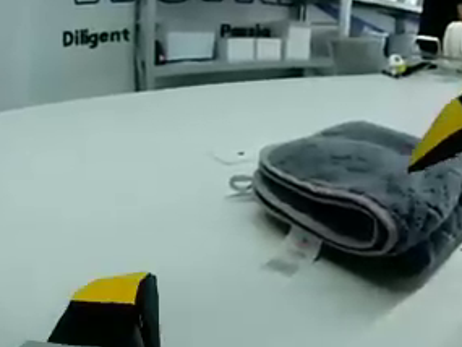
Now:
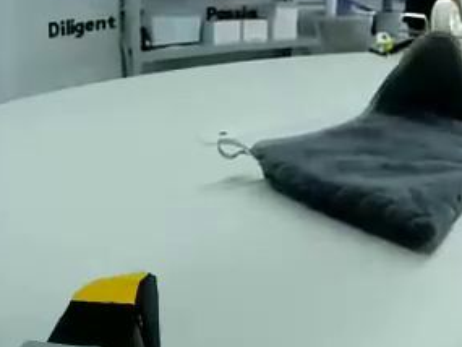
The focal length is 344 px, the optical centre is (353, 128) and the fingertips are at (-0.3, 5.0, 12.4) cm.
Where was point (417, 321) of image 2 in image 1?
[414, 331]
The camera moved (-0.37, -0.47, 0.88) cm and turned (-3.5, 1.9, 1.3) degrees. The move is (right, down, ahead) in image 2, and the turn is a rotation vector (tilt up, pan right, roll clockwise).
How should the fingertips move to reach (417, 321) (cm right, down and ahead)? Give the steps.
In image 1: (414, 331)
Lens distortion: too large to triangulate
Depth by eye ~ 16.2 cm
Right of the camera ~ 3.5 cm
Down from the camera ~ 10.4 cm
Offset = (right, down, depth) - fingertips = (3.5, 10.4, 16.2) - (-0.3, 5.0, 12.4) = (3.8, 5.4, 3.8) cm
Between the fingers? no
